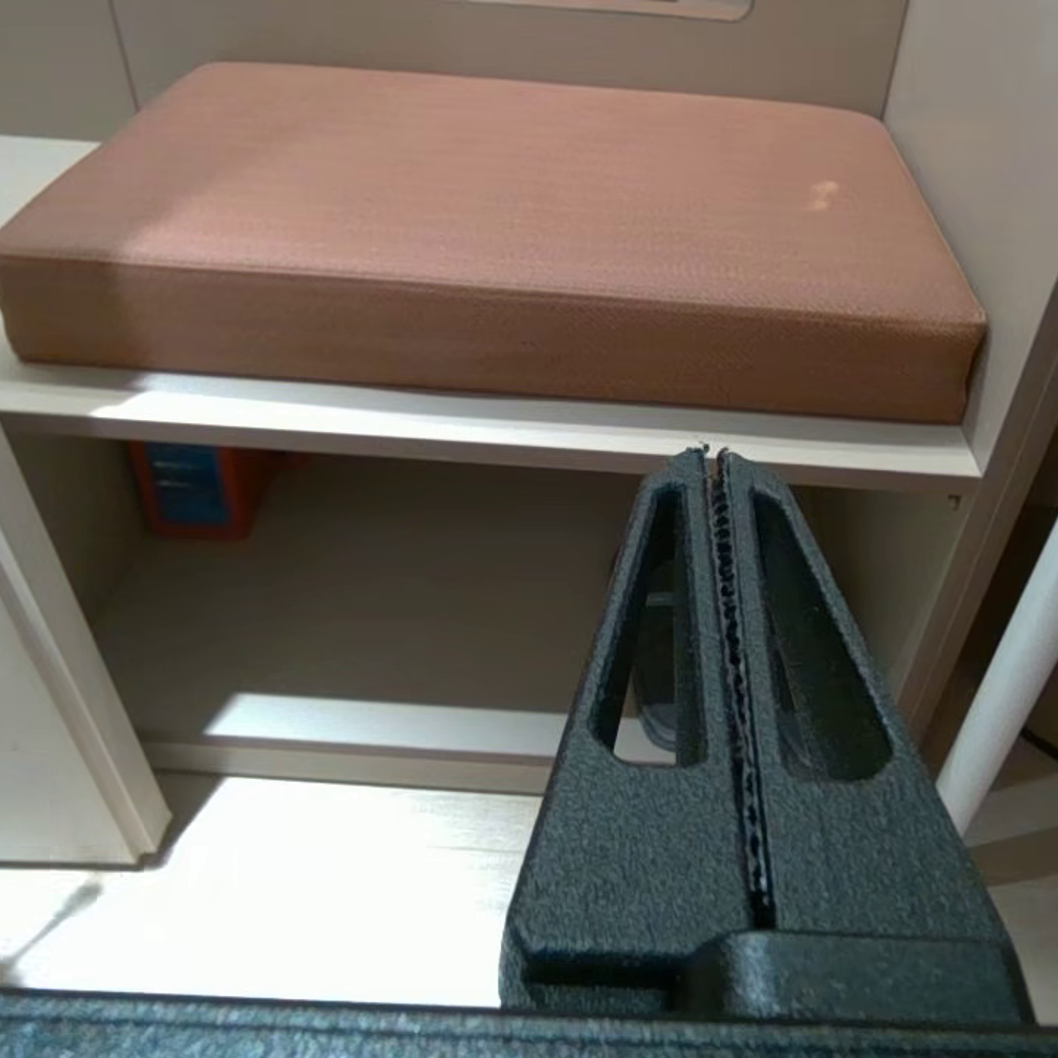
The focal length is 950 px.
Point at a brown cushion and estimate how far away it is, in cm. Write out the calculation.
Position in the image: (329, 225)
Opposite edges: (29, 204), (957, 267)
Size in the image = √((957 - 29)² + (267 - 204)²) = 930 px
True size ≈ 65.9 cm
Distance from the camera = focal length · true size / size in the image = 950 · 65.9 / 930 = 67.3 cm
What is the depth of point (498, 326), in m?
0.646
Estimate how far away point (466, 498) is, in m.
1.122
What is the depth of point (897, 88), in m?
0.917
